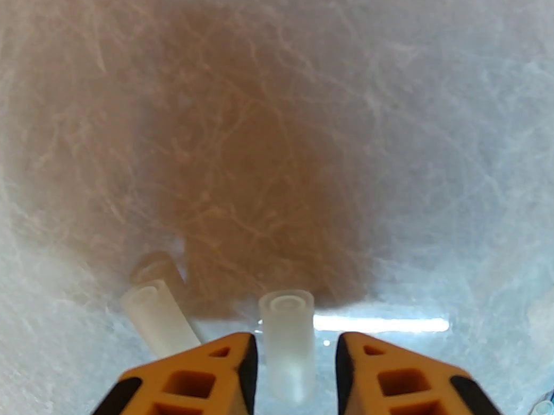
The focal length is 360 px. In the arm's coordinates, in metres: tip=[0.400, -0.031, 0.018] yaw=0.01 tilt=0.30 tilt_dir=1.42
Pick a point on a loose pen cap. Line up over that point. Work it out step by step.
Loose pen cap: pixel (286, 319)
Where the gripper would land: (267, 317)
Offset right in the picture ≈ 0.005 m
Offset up in the picture ≈ -0.001 m
Picture right, in the arm's axes = (cos(yaw), sin(yaw)) = (cos(0.01), sin(0.01)) = (1.000, 0.010)
Picture up, in the arm's axes = (-sin(yaw), cos(yaw)) = (-0.010, 1.000)
Move = offset right * picture right + offset up * picture up = 0.005 * (1.000, 0.010) + (-0.001) * (-0.010, 1.000) = (0.005, -0.001) m
Target = tip + move = (0.400, -0.031) + (0.005, -0.001) = (0.405, -0.032) m
Distance to move = sqrt(0.005^2 + (-0.001)^2) = 0.005 m
Lined up before the move (within 0.02 m)? 0.005 < 0.02, so yes
